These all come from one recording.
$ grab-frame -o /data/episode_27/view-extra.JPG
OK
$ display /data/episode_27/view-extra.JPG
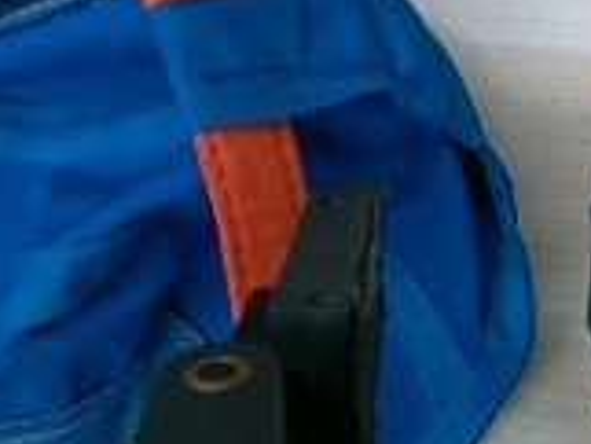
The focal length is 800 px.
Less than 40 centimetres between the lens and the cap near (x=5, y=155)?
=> Yes.
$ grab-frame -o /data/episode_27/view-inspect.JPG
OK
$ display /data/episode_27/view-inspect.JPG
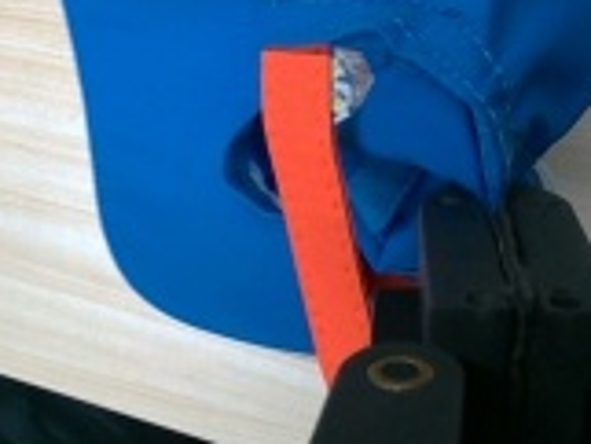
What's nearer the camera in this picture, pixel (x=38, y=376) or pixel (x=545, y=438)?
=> pixel (x=545, y=438)
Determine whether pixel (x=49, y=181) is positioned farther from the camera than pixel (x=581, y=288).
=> Yes.
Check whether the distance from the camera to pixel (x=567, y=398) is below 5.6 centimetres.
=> No.
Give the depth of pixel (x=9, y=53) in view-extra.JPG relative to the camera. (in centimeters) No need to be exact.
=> 17
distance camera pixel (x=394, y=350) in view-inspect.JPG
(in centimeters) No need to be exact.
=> 8
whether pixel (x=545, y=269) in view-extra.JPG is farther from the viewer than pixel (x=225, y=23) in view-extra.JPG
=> Yes.
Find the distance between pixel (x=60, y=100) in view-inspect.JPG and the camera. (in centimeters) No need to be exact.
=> 32
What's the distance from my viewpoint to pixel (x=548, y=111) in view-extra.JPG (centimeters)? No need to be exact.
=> 15
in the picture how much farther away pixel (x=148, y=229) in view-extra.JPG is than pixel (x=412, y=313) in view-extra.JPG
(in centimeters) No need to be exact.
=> 2
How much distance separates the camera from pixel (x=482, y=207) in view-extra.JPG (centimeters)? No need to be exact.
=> 13
